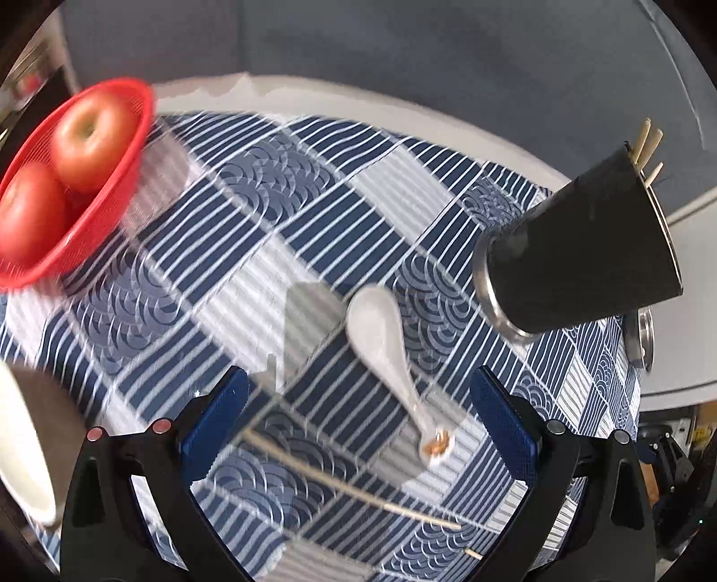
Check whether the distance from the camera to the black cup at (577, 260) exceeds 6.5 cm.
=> Yes
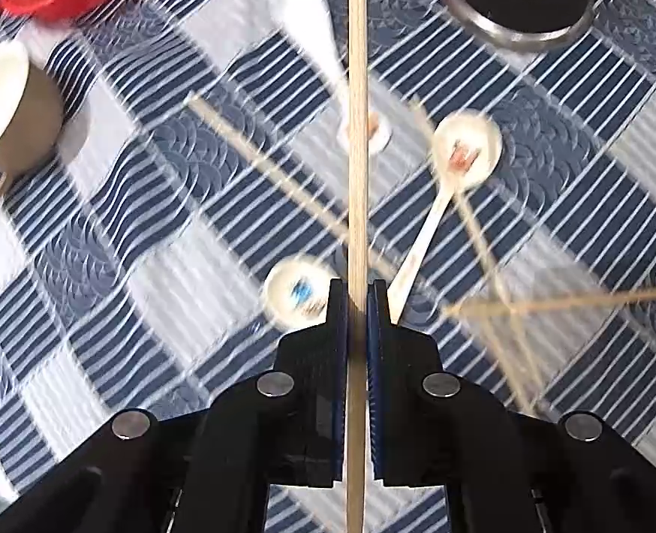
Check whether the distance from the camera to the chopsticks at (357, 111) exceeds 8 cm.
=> Yes
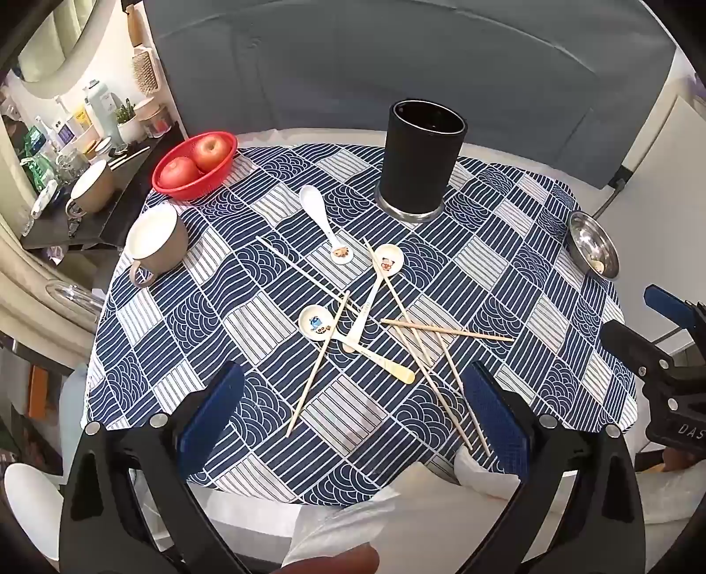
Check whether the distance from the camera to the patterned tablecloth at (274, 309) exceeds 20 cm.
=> Yes
